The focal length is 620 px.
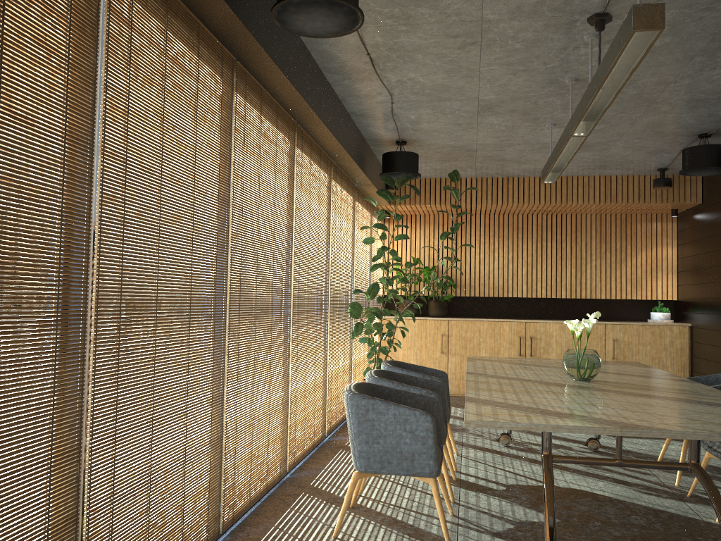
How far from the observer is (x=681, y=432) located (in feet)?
9.79

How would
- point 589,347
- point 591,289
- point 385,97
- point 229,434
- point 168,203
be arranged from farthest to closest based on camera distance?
1. point 591,289
2. point 589,347
3. point 385,97
4. point 229,434
5. point 168,203

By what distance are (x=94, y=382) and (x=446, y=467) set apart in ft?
10.1

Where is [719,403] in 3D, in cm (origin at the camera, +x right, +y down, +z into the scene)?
(223, 83, 389)

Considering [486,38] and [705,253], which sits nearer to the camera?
[486,38]

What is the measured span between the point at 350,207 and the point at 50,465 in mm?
6030

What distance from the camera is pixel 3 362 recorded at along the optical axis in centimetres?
207

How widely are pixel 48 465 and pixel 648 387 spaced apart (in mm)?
4010

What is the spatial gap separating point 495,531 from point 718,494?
4.64 feet

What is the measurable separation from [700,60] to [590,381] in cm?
271

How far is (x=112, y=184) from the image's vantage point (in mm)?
2683

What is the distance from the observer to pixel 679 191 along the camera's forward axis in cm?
931

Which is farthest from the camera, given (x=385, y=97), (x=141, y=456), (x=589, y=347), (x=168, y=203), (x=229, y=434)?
(x=589, y=347)

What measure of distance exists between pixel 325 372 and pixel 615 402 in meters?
3.49

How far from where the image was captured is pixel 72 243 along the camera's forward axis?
242cm

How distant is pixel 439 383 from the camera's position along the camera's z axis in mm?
5432

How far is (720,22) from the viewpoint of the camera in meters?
4.32

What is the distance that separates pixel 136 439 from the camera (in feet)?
9.56

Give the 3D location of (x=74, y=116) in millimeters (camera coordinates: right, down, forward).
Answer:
(-1110, -596, 2421)

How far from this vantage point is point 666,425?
3.13 metres

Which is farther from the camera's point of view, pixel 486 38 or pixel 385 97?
pixel 385 97

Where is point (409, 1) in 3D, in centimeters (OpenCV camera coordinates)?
(32, -177, 410)

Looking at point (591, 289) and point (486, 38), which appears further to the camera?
point (591, 289)
